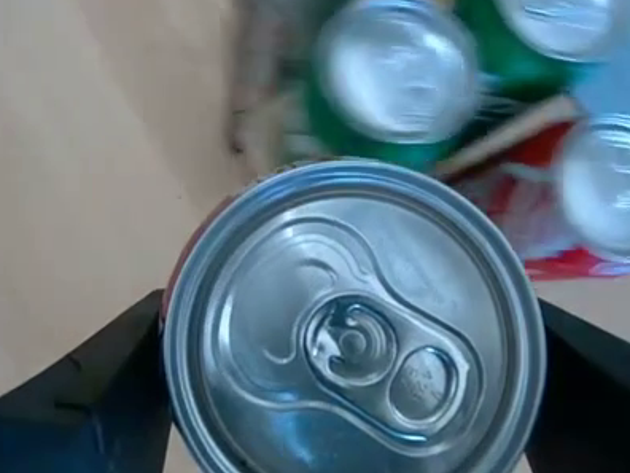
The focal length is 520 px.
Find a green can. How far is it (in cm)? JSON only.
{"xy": [390, 86], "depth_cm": 17.6}
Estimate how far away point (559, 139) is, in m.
0.191
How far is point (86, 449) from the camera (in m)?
0.064
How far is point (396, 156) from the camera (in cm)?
18.1
